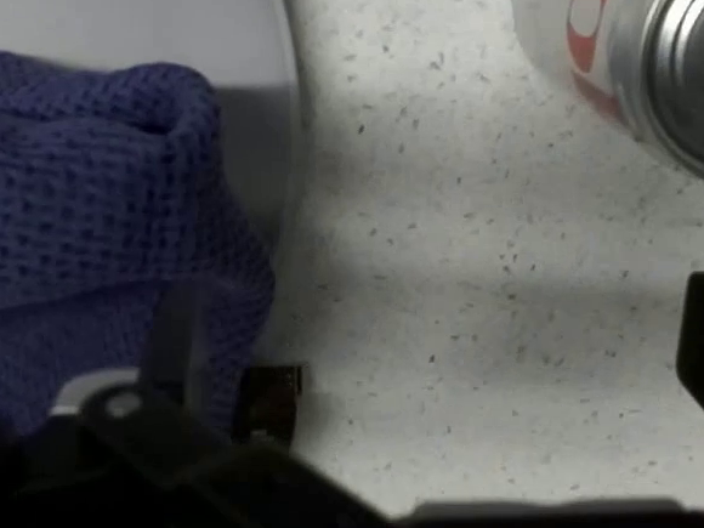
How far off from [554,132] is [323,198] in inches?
2.95

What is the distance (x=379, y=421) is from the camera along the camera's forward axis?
0.318 m

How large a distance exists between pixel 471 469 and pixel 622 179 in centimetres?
11.6

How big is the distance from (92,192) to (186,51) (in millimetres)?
90

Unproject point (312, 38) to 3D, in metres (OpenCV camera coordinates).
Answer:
(-0.012, -0.068, 0.265)

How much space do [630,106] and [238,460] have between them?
116 millimetres

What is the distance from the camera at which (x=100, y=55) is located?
0.258 m

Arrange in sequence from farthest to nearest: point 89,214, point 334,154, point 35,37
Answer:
point 334,154 > point 35,37 > point 89,214

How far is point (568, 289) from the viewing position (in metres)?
0.302

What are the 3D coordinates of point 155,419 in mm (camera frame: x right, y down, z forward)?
(-24, 19, 108)

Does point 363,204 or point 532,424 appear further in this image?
point 532,424

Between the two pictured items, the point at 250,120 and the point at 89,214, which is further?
the point at 250,120

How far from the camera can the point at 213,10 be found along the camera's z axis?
0.249 m

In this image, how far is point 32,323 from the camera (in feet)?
0.843

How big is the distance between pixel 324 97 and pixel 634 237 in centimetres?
11.1

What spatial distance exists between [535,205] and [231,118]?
4.02 inches

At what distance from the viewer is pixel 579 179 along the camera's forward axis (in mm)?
288

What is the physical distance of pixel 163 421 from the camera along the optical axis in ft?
0.356

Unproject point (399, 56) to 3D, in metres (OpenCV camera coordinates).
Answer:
(0.014, -0.063, 0.269)

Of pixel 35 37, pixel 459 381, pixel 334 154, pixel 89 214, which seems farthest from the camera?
pixel 459 381

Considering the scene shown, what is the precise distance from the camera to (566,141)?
28.2 centimetres

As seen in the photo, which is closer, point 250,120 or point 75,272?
point 75,272

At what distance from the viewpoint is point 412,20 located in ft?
0.868
